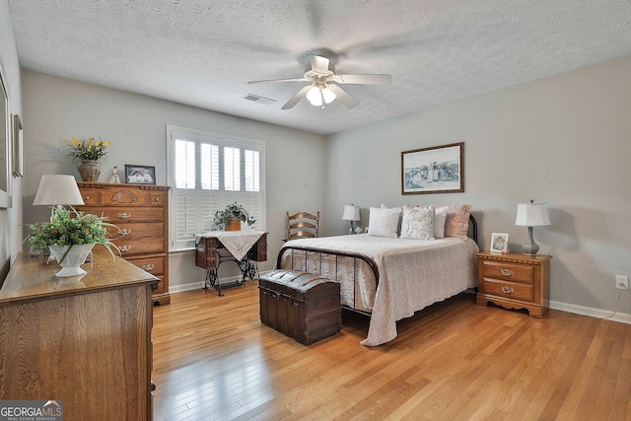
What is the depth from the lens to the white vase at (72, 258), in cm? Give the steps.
Edge pixels: (49, 247), (93, 247)
Real size parallel to the image plane ~ 19.5 cm
Size in the image = 93 - 49 = 44 px
Focal length ~ 310 px
Distance from the camera = focal length * real size / size in the image = 310 * 19.5 / 44 = 137.4 cm
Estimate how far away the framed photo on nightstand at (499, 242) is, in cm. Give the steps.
Edge pixels: (499, 232), (499, 253)
Real size parallel to the image plane ~ 24.3 cm
Size in the image = 253 - 232 = 21 px
Distance from the camera = focal length * real size / size in the image = 310 * 24.3 / 21 = 358.7 cm
